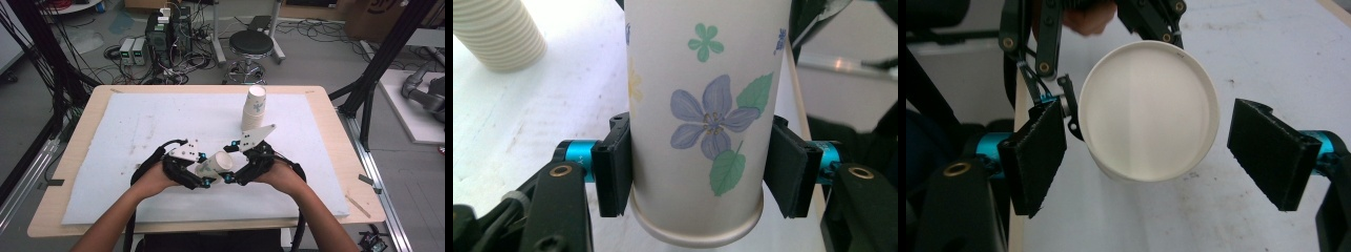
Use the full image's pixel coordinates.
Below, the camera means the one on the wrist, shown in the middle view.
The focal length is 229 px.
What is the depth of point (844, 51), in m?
1.082
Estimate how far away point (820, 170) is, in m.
0.080
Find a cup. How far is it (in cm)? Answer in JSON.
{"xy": [699, 78], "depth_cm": 6.6}
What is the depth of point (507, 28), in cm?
22.6
